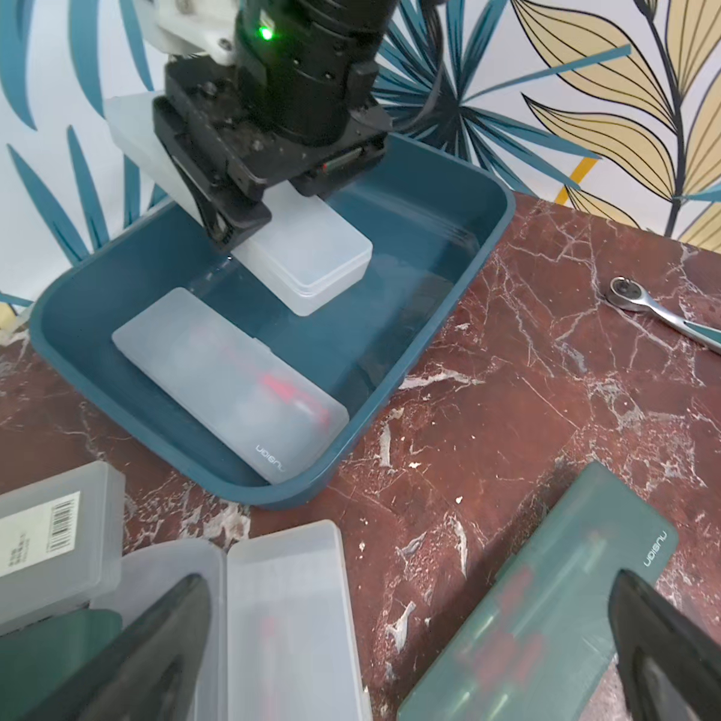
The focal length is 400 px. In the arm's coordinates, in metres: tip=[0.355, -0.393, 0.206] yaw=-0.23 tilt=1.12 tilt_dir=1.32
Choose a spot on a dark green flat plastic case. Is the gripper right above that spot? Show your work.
Dark green flat plastic case: at (536, 623)
Going straight down, the gripper lands at: (392, 646)
Error right in the picture ≈ 0.084 m
Error up in the picture ≈ 0.009 m
Picture right, in the arm's axes = (cos(yaw), sin(yaw)) = (cos(-0.23), sin(-0.23)) = (0.974, -0.228)
Picture up, in the arm's axes = (-sin(yaw), cos(yaw)) = (0.228, 0.974)
Move = error right × picture right + error up × picture up = 0.084 × (0.974, -0.228) + 0.009 × (0.228, 0.974) = (0.084, -0.010) m
New position = tip + move = (0.355, -0.393) + (0.084, -0.010) = (0.439, -0.403) m
Distance to move = √(0.084² + (-0.010)²) = 0.085 m
Lined up (within 0.02 m)? 0.085 ≥ 0.02, so no
